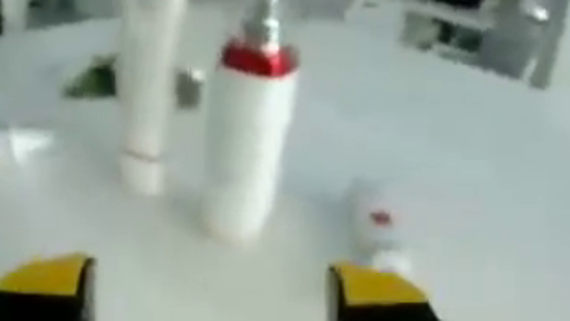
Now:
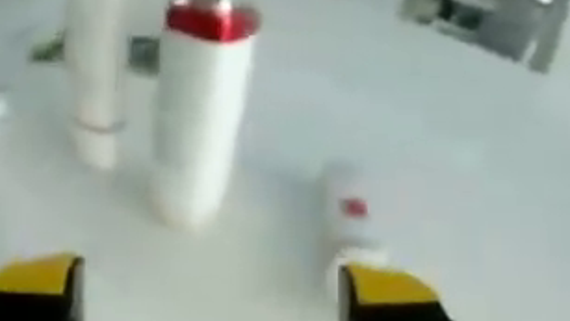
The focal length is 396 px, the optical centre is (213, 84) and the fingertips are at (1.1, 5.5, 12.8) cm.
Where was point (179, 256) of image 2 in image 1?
[232, 270]
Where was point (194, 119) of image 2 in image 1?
[243, 148]
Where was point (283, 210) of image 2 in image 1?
[315, 224]
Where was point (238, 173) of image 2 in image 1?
[281, 195]
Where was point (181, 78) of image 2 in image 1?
[231, 111]
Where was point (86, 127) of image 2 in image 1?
[135, 156]
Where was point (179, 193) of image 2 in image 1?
[229, 216]
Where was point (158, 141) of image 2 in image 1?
[209, 169]
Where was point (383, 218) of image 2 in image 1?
[405, 227]
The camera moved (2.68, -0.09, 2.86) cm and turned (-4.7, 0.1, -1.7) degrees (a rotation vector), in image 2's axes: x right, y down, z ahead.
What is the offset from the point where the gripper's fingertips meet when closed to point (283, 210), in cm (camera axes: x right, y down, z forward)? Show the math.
In image 1: (315, 224)
Lens distortion: too large to triangulate
Estimated depth ≈ 24.7 cm
Right of the camera ≈ 4.6 cm
Down from the camera ≈ 8.2 cm
From the fingertips = (right, down, depth) − fingertips = (4.6, 8.2, 24.7) − (1.1, 5.5, 12.8) = (3.5, 2.7, 11.9) cm
Between the fingers? no
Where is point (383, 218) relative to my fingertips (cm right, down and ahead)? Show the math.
In image 1: (405, 227)
Lens distortion: too large to triangulate
Estimated depth ≈ 24.7 cm
Right of the camera ≈ 11.9 cm
Down from the camera ≈ 9.3 cm
From the fingertips = (right, down, depth) − fingertips = (11.9, 9.3, 24.7) − (1.1, 5.5, 12.8) = (10.8, 3.8, 11.9) cm
Between the fingers? no
